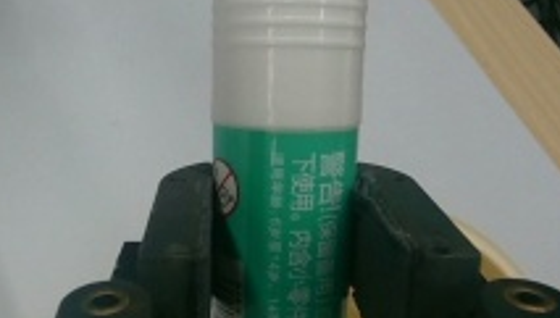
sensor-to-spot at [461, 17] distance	16.6 inches
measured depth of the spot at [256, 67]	3.4 inches
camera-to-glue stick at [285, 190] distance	3.5 inches
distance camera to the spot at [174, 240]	2.9 inches
